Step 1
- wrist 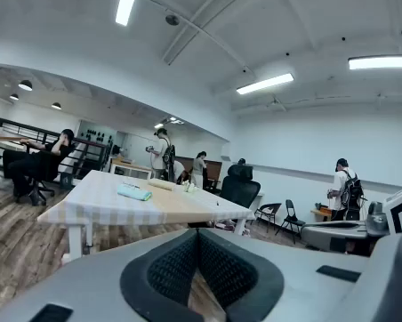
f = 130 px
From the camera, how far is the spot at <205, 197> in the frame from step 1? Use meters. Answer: 1.2
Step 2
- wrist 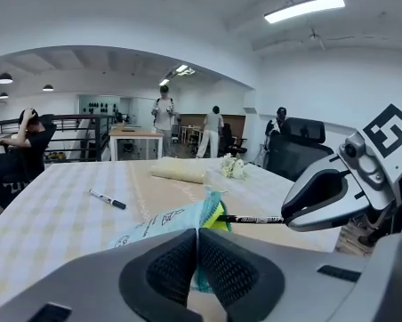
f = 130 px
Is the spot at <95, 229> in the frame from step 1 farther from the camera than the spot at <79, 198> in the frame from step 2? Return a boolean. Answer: true
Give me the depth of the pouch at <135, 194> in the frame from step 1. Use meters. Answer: 0.7
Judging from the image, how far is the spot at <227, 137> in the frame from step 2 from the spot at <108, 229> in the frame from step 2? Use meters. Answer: 3.8
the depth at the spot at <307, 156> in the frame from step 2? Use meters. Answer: 0.9
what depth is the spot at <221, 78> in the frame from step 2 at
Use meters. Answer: 3.0
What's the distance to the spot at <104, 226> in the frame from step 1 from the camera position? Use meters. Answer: 1.4
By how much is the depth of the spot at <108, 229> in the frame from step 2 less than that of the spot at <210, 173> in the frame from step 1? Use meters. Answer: 5.0
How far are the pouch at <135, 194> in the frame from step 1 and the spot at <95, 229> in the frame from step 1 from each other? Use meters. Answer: 1.3
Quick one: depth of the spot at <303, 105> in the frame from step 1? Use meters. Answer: 3.0
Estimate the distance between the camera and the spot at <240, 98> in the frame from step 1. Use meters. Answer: 4.0
